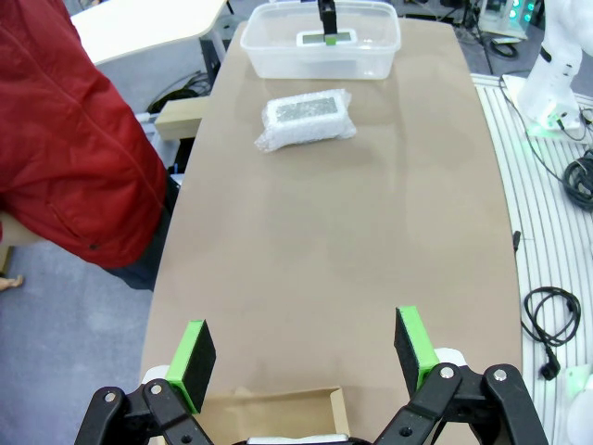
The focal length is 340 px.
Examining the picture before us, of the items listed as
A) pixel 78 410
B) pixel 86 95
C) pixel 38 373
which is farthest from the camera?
pixel 38 373

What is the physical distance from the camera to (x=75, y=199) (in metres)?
0.52

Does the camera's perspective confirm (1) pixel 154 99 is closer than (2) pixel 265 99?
No

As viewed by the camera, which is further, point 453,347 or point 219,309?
point 219,309

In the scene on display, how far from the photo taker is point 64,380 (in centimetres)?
136.4

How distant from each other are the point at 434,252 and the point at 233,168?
1.256 feet

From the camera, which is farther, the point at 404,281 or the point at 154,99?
the point at 154,99

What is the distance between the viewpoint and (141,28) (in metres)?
0.92

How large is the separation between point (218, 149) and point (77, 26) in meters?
1.22

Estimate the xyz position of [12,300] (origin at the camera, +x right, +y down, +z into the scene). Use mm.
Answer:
(-1887, 479, 1600)

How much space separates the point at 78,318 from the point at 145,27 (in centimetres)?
147.6

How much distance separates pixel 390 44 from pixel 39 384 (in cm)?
223.9

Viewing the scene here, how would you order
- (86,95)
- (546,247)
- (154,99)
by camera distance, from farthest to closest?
(154,99) > (546,247) > (86,95)

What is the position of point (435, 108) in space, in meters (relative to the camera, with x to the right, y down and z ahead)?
(0.281, -0.246, 0.623)

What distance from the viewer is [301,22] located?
0.72m

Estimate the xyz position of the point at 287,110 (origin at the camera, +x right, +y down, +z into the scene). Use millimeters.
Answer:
(-20, -211, 583)

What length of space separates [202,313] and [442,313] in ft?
1.21

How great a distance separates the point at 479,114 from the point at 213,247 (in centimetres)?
58.8

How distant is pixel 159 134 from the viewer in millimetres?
1697

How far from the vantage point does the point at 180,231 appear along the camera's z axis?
56.8 cm

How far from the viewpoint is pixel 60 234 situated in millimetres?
538

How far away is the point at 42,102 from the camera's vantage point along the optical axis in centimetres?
39.5

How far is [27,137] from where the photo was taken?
0.39 meters
